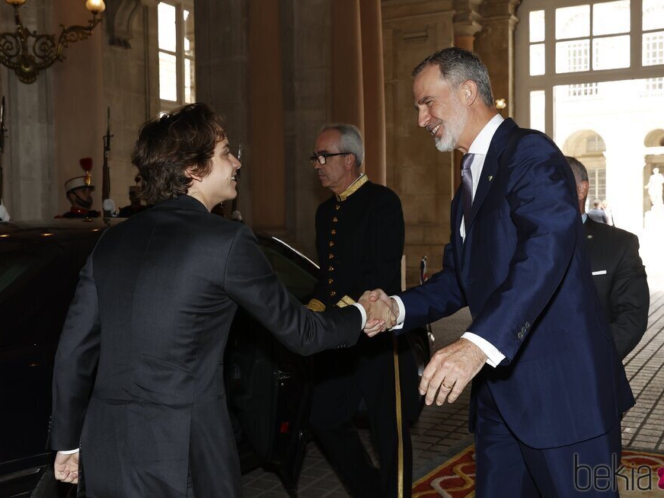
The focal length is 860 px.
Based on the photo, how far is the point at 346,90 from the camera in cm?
1145

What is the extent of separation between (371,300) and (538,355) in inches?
30.2

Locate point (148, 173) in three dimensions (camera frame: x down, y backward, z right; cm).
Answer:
(-23, -263, -56)

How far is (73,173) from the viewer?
10.5 m

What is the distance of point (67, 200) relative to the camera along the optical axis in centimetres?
1062

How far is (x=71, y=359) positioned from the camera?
2.60 meters

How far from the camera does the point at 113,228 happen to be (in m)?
2.61

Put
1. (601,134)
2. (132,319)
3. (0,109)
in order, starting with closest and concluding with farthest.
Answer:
(132,319), (0,109), (601,134)

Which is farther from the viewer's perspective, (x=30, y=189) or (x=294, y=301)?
(x=30, y=189)

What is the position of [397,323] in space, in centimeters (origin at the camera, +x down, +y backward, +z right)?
(29, -334, 26)

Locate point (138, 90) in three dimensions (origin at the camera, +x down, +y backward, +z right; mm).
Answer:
(-3576, -19492, -4386)

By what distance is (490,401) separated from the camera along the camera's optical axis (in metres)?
2.95

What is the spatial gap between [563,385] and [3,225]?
111 inches

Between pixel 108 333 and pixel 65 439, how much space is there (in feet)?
1.35

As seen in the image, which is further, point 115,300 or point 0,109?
point 0,109

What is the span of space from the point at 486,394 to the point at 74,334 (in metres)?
1.38

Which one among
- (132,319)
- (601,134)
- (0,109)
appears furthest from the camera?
(601,134)

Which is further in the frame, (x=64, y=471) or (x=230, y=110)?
(x=230, y=110)

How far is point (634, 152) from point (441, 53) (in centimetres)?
6096

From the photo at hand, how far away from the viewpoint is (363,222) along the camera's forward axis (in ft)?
14.6

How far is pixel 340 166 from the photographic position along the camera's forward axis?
4.62 m

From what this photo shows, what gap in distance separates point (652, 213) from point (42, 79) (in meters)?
50.3

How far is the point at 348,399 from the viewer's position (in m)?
4.32
